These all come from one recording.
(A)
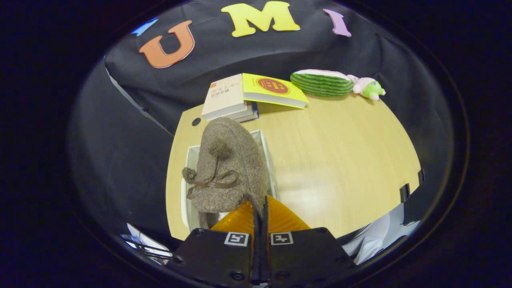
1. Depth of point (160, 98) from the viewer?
Roughly 59.6 cm.
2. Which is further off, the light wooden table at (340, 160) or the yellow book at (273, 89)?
The yellow book.
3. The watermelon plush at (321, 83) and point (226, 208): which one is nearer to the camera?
Point (226, 208).
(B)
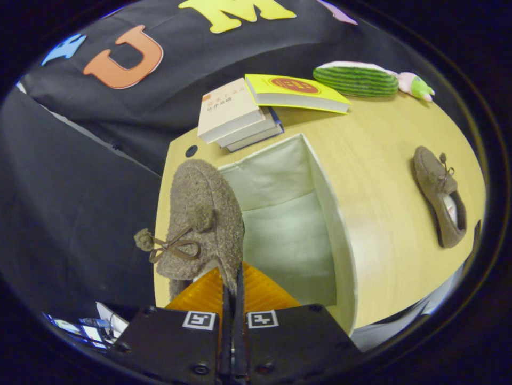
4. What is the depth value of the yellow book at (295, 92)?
Roughly 34.9 cm.
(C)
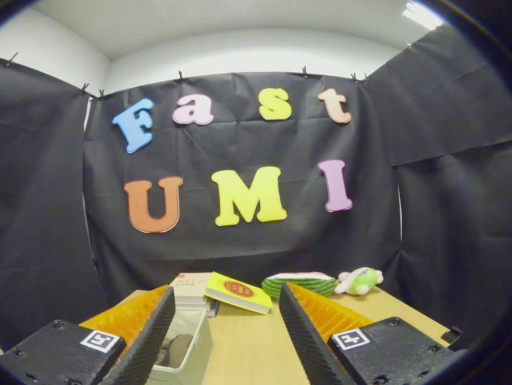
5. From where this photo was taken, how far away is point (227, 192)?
Roughly 109.6 cm.
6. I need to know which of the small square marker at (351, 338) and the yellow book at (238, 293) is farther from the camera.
The yellow book.
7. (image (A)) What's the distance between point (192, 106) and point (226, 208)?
Roughly 84.0 cm.
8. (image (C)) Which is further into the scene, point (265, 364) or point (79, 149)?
Point (79, 149).
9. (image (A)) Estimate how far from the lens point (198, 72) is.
Roughly 53.9 cm.
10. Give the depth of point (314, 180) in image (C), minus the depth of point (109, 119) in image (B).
60.8 cm.
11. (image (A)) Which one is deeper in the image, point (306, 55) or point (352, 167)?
Point (306, 55).
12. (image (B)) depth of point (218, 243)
Roughly 12.4 cm.
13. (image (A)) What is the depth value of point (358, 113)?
Roughly 44.4 cm.
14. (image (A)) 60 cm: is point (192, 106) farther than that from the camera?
Yes.
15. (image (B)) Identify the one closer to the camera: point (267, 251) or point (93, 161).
Point (267, 251).
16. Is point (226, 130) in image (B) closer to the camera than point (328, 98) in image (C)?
Yes.
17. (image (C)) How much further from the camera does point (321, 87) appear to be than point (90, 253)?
Roughly 33.3 cm.
